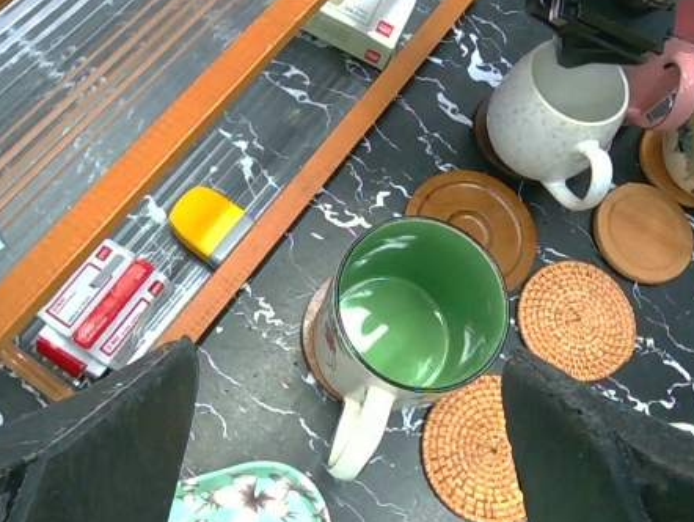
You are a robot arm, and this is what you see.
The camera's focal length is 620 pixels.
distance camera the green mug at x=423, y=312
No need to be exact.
~44 centimetres
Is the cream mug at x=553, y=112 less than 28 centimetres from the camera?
no
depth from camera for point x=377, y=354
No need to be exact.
~43 centimetres
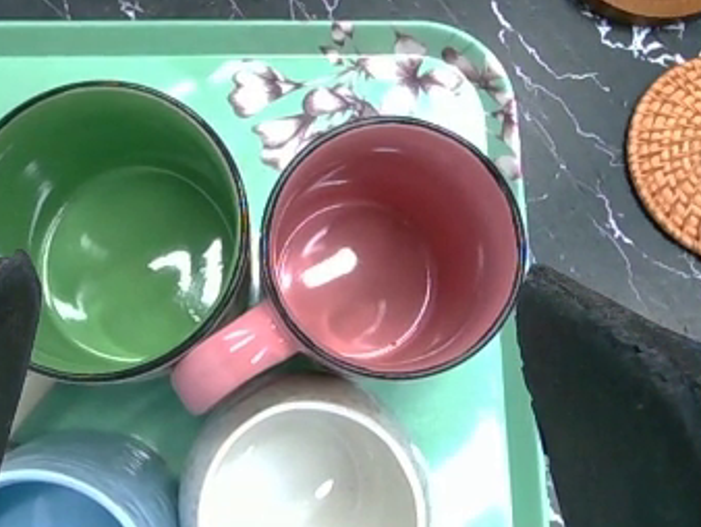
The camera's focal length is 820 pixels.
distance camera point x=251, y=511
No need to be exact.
~31 centimetres
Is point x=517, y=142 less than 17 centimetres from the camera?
no
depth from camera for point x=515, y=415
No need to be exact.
~38 centimetres
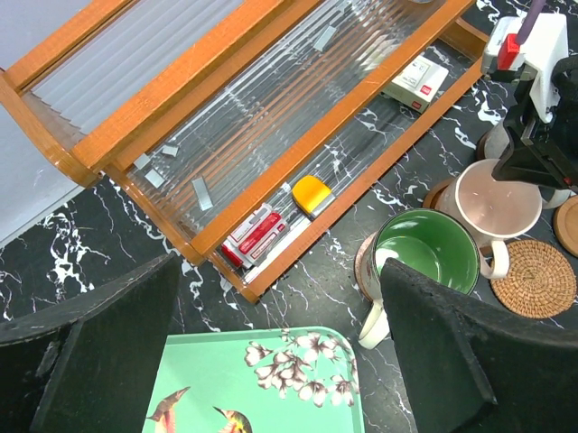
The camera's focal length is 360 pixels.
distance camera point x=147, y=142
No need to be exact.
~36 centimetres
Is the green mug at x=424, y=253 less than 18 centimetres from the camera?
no
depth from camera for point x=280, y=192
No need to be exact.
~50 centimetres
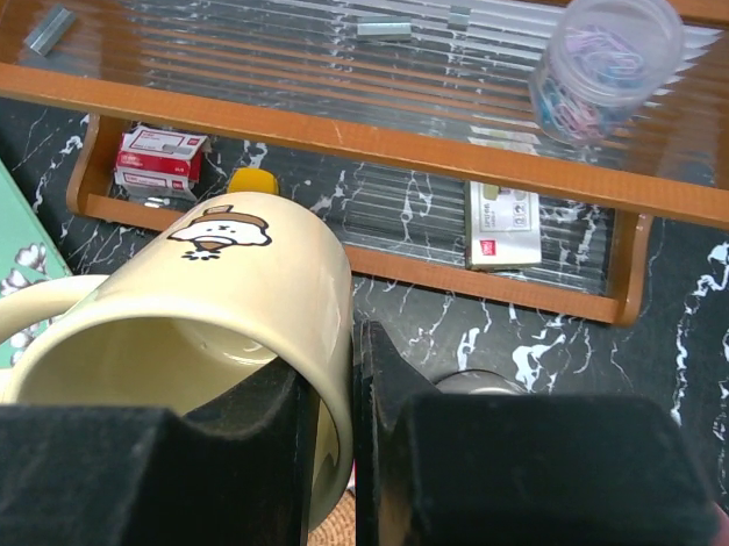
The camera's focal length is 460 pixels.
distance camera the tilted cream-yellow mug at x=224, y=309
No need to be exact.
~9 centimetres
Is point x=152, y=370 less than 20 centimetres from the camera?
yes
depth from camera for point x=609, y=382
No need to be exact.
~38 centimetres
